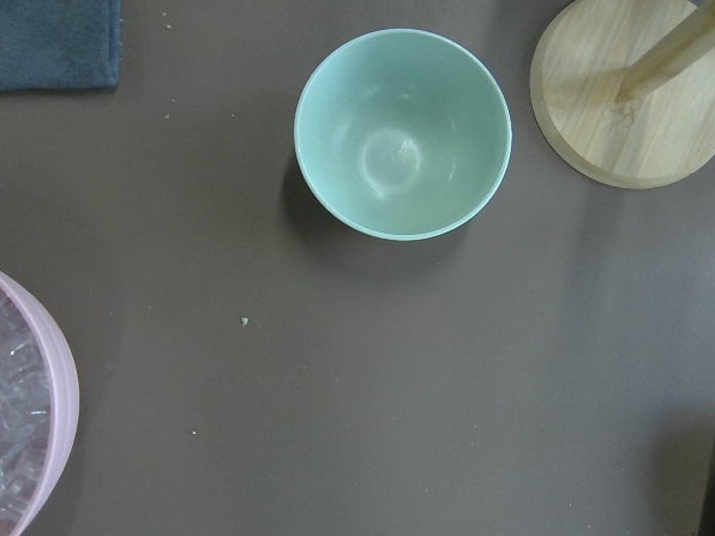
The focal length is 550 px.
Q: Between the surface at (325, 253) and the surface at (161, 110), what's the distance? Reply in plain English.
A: The surface at (325, 253) and the surface at (161, 110) are 15.7 cm apart.
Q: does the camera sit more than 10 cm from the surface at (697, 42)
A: yes
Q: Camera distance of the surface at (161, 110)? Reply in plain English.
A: Along the camera's viewing axis, the surface at (161, 110) is 39.7 cm out.
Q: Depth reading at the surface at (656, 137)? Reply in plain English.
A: The surface at (656, 137) sits 39.4 cm from the camera.
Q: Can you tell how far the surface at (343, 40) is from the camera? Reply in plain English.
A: The distance between the lens and the surface at (343, 40) is 40.7 cm.
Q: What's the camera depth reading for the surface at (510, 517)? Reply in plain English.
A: The depth of the surface at (510, 517) is 37.8 cm.
